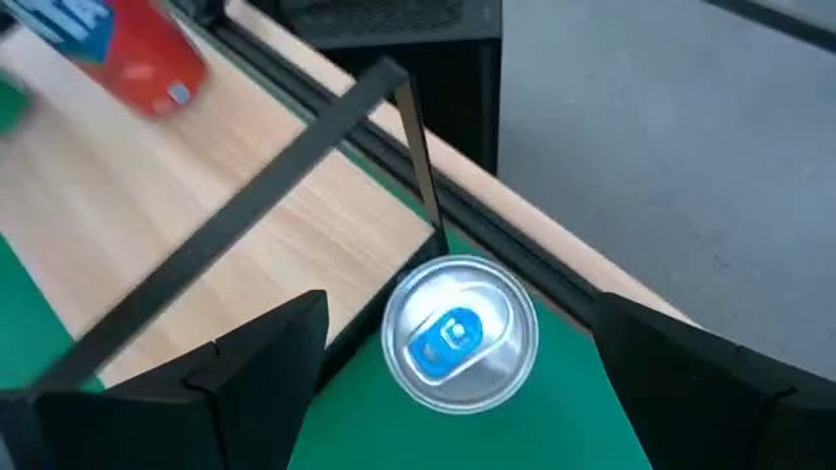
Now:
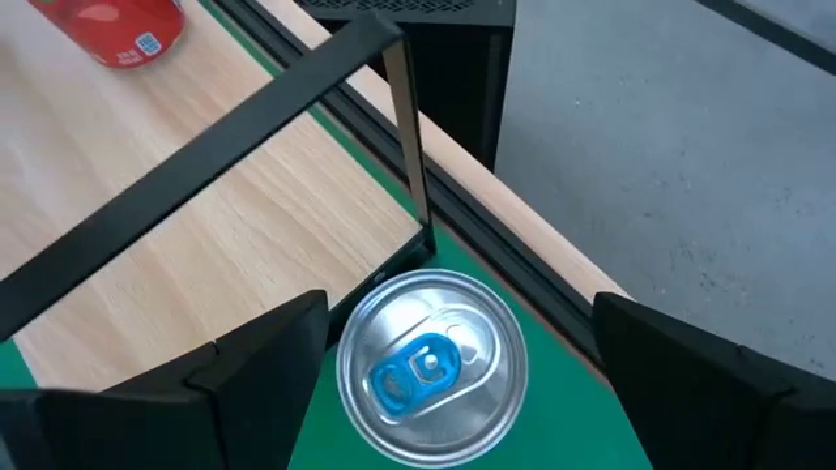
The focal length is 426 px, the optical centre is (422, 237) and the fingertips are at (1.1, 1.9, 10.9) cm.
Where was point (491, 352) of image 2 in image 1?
[506, 319]
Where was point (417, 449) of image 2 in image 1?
[453, 401]
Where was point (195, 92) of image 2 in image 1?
[222, 130]
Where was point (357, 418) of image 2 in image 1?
[403, 380]
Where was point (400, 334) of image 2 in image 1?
[432, 310]
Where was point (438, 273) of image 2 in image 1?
[458, 259]
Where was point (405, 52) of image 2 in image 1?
[412, 88]
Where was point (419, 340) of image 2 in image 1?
[448, 313]
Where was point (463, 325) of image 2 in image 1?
[482, 299]
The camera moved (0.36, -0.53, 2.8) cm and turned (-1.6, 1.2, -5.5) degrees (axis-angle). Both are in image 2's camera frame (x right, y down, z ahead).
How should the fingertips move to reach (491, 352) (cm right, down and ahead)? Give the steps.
Same point in image 1: (506, 319)
Lens distortion: small
With the camera's turn undone = (506, 319) rotated by (1.6, -1.2, 5.5) degrees = (489, 314)
Shift in y = 314 - 352 = -38 px
Pixels from centre = 314 - 237 = 77 px
Depth = (focal length * move down - pixels from centre * move ahead) / shift = (426 * (-0.53) - 77 * 2.8) / (-38) = (-225.78 - 215.6) / (-38) = -441.38 / (-38) = 11.6 cm
Right of the camera = (x - centre x) * depth / focal length = (491 - 422) * 11.6 / 426 = 1.9 cm
Down from the camera = (y - centre y) * depth / focal length = (352 - 237) * 11.6 / 426 = 3.1 cm
From the fingertips = (right, down, depth) - fingertips = (1.9, 3.1, 11.6) - (1.1, 1.9, 10.9) = (0.8, 1.2, 0.7) cm
Between the fingers? maybe
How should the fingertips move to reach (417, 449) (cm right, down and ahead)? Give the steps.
Same point in image 1: (453, 401)
Lens distortion: small
With the camera's turn undone = (453, 401) rotated by (1.6, -1.2, 5.5) degrees = (429, 389)
Shift in y = 389 - 449 = -60 px
Pixels from centre = 389 - 237 = 152 px
Depth = (focal length * move down - pixels from centre * move ahead) / shift = (426 * (-0.53) - 152 * 2.8) / (-60) = (-225.78 - 425.6) / (-60) = -651.38 / (-60) = 10.9 cm
Right of the camera = (x - centre x) * depth / focal length = (417 - 422) * 10.9 / 426 = -0.1 cm
Down from the camera = (y - centre y) * depth / focal length = (449 - 237) * 10.9 / 426 = 5.4 cm
From the fingertips = (right, down, depth) - fingertips = (-0.1, 5.4, 10.9) - (1.1, 1.9, 10.9) = (-1.2, 3.5, 0.0) cm
Between the fingers? no
